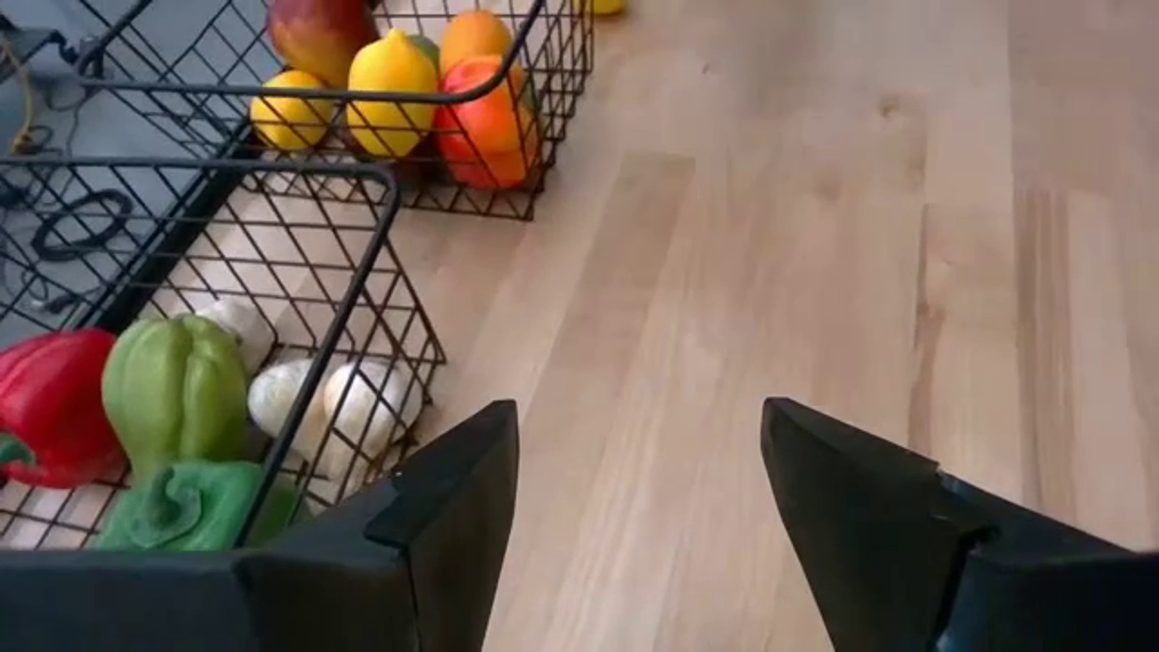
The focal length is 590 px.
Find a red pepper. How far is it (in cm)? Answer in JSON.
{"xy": [58, 441], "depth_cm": 29.9}
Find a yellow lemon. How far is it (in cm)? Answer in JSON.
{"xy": [292, 118], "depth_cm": 42.9}
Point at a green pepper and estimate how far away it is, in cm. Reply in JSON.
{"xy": [174, 370], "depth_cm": 27.7}
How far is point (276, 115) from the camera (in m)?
0.411
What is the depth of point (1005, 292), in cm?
30.8
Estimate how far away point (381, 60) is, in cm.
33.5
